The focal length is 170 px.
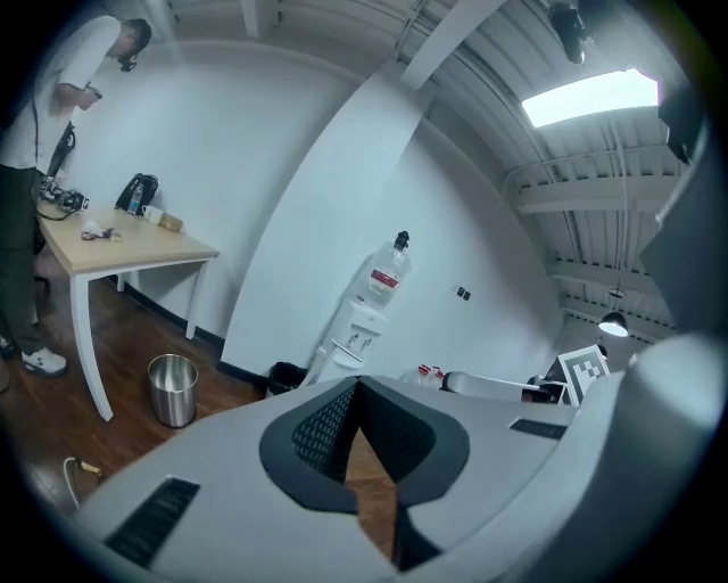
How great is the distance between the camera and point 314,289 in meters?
1.055

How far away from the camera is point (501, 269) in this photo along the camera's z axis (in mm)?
1853

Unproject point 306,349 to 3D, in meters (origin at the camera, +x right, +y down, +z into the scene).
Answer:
(-0.373, 0.438, 1.112)

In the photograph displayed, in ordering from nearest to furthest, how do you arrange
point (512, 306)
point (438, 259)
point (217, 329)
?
point (217, 329) → point (438, 259) → point (512, 306)

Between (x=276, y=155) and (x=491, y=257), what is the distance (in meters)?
2.425

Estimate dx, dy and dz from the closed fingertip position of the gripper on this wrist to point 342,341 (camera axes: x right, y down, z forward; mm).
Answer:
(-128, 322, 1014)

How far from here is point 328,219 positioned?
99.8cm

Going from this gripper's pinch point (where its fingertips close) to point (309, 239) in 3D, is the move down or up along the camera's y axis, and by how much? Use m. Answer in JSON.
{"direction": "up", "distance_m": 0.332}

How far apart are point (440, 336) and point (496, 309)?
1.026 meters

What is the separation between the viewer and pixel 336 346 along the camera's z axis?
1.780 ft

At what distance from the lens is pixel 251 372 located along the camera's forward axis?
1.023 metres

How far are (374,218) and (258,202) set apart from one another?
0.888m

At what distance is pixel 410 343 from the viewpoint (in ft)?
5.330

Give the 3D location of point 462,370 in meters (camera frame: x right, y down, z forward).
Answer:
(1.371, 1.147, 1.971)

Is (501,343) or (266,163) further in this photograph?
(501,343)

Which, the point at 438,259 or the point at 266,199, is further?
the point at 438,259

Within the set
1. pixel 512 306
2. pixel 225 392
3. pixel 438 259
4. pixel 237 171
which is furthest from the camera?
pixel 512 306

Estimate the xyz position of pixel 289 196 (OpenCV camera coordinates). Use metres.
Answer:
(-0.423, -0.531, 0.908)

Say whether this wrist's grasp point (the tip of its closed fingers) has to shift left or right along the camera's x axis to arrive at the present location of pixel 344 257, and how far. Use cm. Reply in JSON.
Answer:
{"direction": "left", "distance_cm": 11.3}

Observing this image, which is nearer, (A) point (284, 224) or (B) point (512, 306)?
(A) point (284, 224)

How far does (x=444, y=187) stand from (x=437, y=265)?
775 millimetres

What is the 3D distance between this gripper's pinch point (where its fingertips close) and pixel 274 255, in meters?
1.015

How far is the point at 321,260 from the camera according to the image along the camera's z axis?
40.69 inches

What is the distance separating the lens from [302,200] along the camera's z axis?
934 millimetres

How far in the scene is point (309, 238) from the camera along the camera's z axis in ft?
3.248

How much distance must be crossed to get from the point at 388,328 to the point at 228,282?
1384 mm

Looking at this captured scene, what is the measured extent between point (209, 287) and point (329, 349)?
1.190 m
